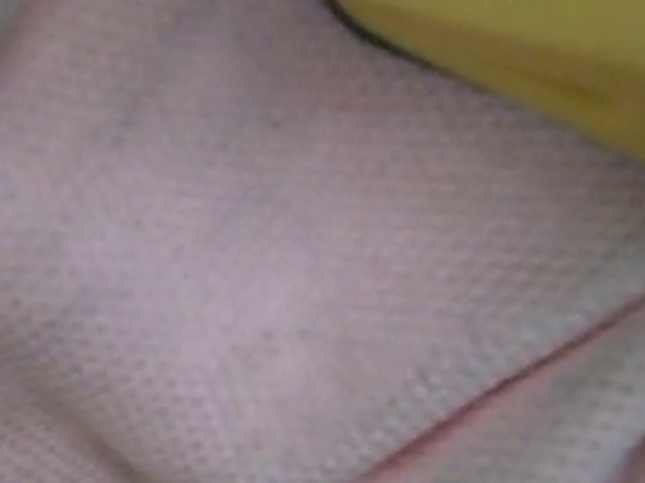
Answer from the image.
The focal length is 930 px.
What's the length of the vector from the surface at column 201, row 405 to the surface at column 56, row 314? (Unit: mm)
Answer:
Roughly 11 mm.
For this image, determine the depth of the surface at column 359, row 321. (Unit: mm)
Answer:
Roughly 61 mm.
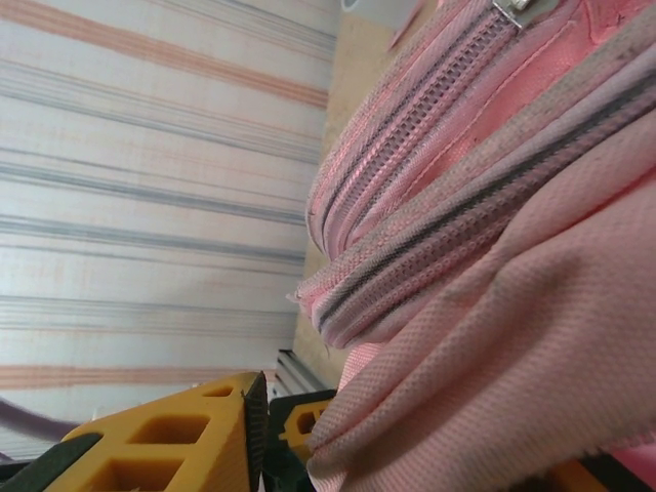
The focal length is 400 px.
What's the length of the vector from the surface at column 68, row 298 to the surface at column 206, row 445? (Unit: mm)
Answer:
Roughly 672 mm.
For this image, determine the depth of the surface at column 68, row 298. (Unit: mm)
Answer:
Roughly 615 mm.
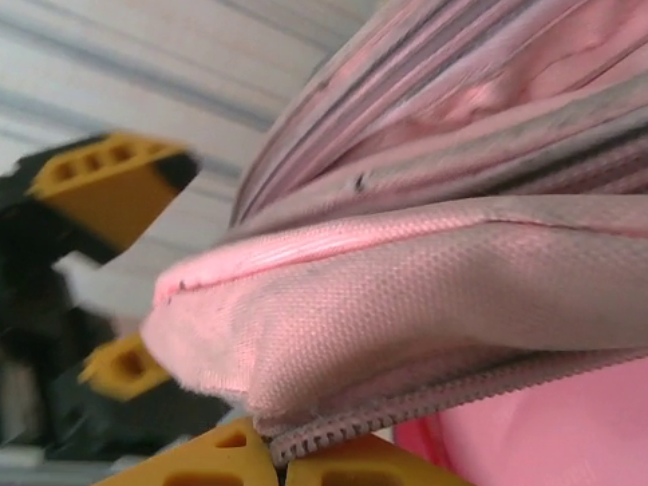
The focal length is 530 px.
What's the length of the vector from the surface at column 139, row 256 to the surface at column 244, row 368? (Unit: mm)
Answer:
Roughly 586 mm.
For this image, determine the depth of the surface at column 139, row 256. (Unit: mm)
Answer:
Roughly 626 mm.
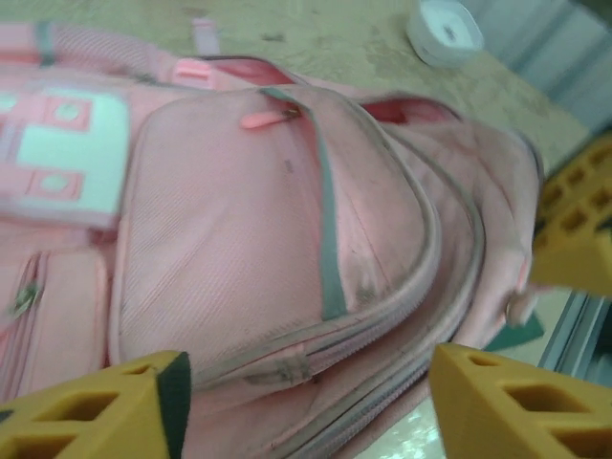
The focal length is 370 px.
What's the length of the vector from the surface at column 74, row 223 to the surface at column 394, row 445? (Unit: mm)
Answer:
Roughly 248 mm.
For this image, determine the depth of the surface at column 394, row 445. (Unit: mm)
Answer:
Roughly 253 mm.
